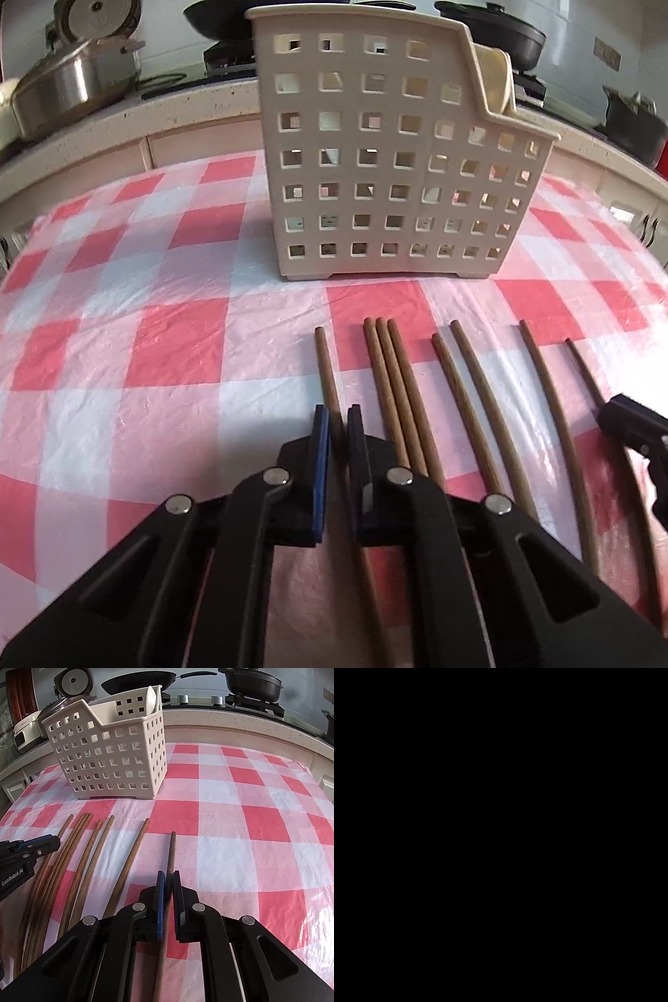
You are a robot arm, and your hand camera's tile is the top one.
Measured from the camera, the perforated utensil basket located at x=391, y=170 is 13 cm away.
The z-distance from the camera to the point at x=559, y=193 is 32 cm.
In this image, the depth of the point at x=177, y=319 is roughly 17 cm.
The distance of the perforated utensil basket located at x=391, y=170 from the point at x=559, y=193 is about 36 cm.
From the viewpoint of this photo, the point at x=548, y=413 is 13 cm away.
